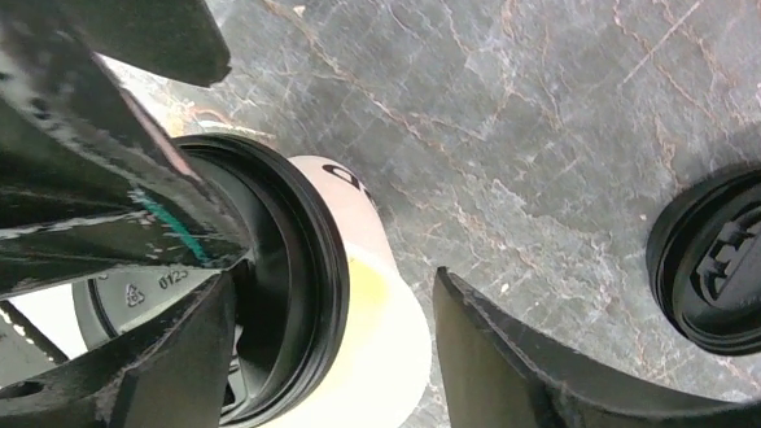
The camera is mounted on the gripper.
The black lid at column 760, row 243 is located 22.2 centimeters from the end effector's fingertips.
